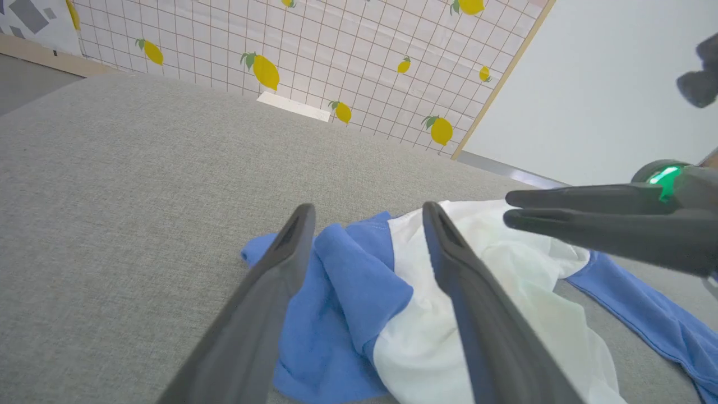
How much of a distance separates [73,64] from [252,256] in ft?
3.80

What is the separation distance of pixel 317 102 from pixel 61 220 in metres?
0.76

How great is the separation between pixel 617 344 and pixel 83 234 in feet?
1.46

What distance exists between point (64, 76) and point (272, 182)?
111.7cm

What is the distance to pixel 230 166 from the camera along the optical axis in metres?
0.26

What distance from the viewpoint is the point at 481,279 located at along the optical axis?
0.225ft

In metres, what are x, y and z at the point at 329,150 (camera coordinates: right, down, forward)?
(-0.034, -0.051, 0.332)

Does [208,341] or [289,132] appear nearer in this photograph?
[208,341]

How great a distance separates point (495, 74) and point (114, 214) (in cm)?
90.0

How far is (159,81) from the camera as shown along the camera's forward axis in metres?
0.36

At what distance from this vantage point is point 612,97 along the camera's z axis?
96.0 centimetres

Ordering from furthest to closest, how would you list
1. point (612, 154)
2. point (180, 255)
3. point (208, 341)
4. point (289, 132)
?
point (612, 154) > point (289, 132) > point (180, 255) > point (208, 341)

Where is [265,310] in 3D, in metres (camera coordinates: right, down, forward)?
(-0.024, 0.031, 0.071)

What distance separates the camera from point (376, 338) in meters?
0.15

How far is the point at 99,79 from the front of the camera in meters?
0.33

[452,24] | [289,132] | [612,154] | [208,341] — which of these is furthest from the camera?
[612,154]

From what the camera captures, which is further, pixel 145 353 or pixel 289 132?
pixel 289 132

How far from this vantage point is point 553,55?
88.3 cm

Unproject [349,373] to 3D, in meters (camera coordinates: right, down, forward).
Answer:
(-0.005, 0.103, 0.153)

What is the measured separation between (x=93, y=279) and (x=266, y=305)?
0.16m

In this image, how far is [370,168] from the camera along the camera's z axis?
32.8cm

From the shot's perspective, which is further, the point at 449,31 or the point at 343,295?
the point at 449,31

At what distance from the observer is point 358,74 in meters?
0.81
